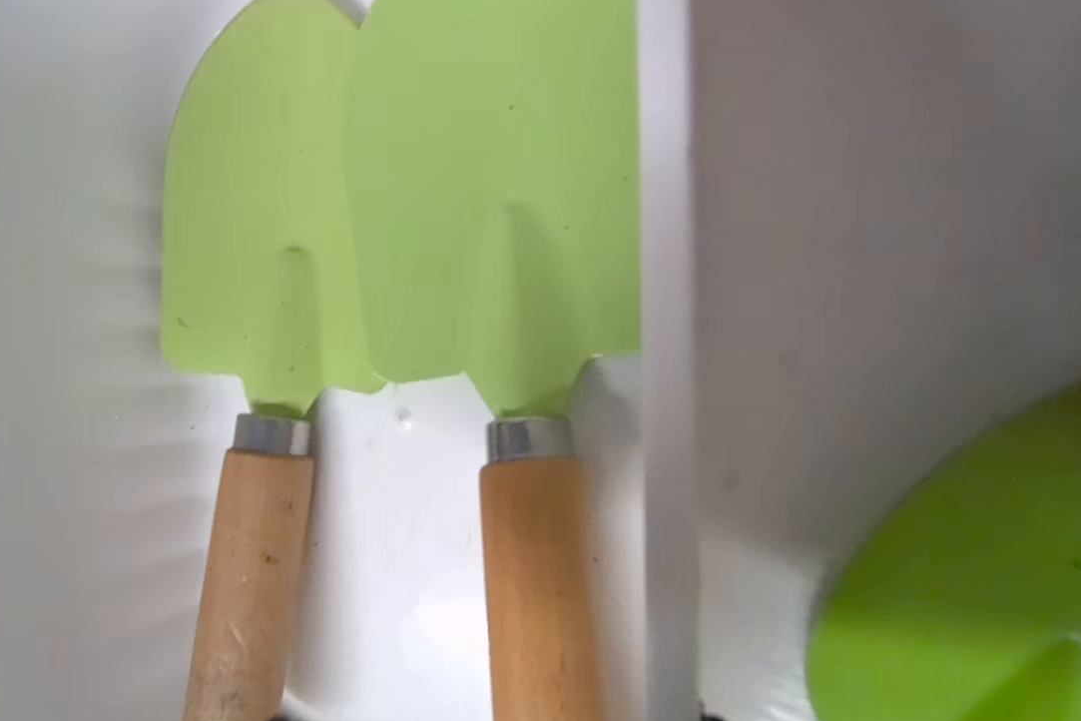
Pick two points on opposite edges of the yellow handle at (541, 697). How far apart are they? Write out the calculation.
Real size ≈ 2.0 cm
Opposite edges: (493, 701), (602, 694)
Apparent size = sqrt((602 - 493)^2 + (701 - 694)^2) = 109 px
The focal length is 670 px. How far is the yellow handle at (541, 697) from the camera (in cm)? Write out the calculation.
Distance = focal length * real size / apparent size = 670 * 2.0 / 109 = 12.3 cm
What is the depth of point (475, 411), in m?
0.155
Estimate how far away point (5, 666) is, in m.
0.145
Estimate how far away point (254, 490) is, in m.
0.159
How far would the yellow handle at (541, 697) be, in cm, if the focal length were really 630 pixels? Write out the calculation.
Distance = focal length * real size / apparent size = 630 * 2.0 / 109 = 11.6 cm
